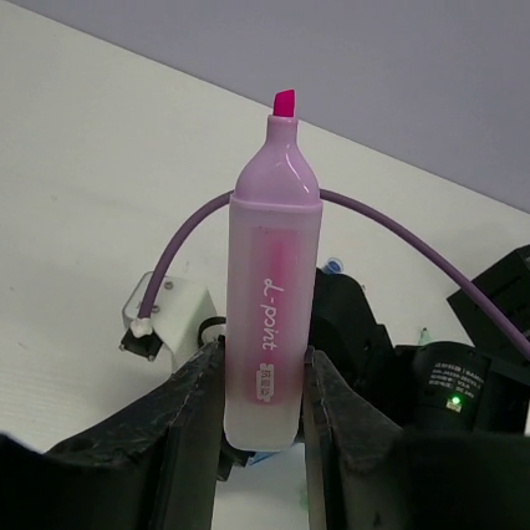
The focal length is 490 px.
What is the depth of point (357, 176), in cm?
73.6
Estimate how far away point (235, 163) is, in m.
0.641
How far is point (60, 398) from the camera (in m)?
0.419
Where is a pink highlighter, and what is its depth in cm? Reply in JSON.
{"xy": [276, 204], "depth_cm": 12.0}
